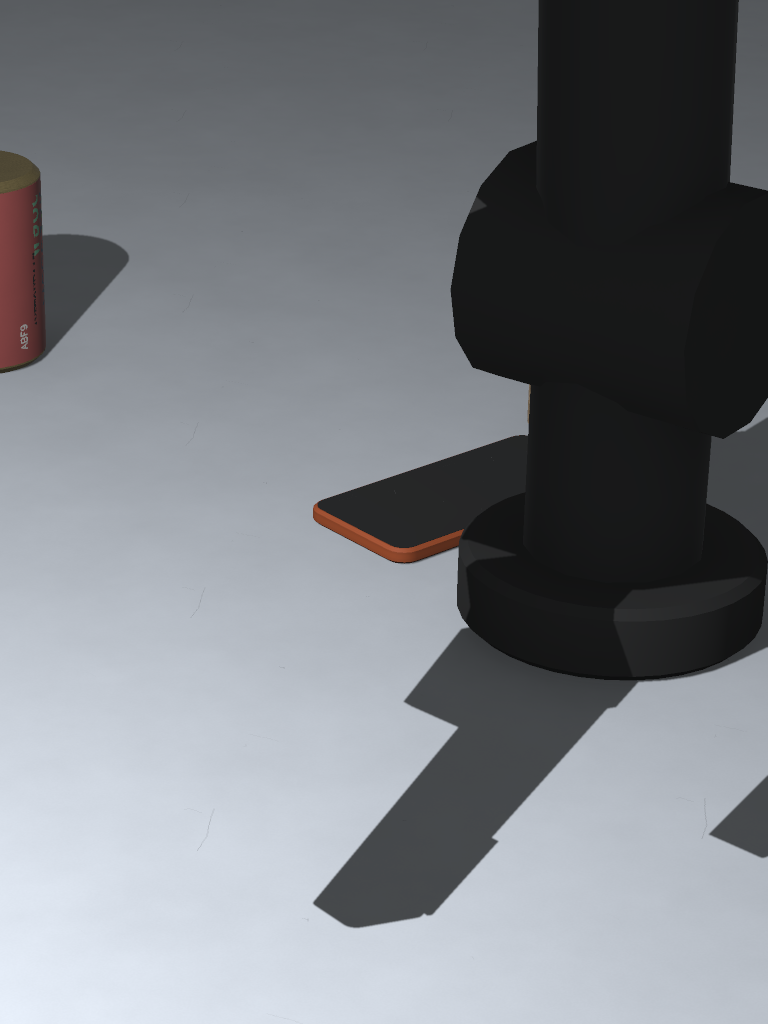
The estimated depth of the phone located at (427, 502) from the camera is 1.30 m.
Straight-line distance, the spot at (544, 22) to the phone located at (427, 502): 0.30 m.
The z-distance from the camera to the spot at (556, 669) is 1.15 m.
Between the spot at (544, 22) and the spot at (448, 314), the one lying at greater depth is the spot at (448, 314).
